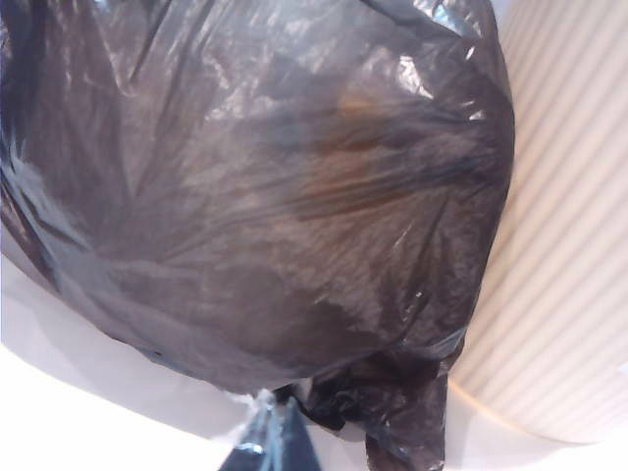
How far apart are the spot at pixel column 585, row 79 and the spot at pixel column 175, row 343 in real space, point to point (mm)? 198
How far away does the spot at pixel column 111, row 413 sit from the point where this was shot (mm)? 204
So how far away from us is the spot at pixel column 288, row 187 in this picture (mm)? 168
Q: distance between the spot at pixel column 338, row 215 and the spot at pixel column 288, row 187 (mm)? 22
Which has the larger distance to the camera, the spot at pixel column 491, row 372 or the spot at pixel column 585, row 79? spot at pixel column 491, row 372
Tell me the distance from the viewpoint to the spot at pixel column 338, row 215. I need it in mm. 172
